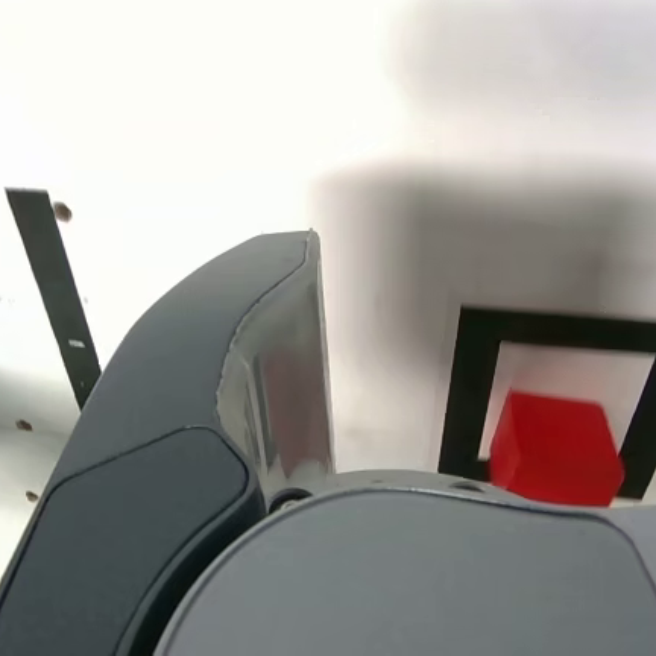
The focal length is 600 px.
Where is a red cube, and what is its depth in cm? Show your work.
Pixel: (551, 451)
Opposite edges: (493, 442), (618, 458)
Apparent size = √((618 - 493)² + (458 - 442)²) = 126 px
Physical size ≈ 5.0 cm
Depth = focal length · physical size / apparent size = 600 · 5.0 / 126 = 23.8 cm
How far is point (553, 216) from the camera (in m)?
0.213
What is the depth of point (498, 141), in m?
0.201
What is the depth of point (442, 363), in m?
0.258
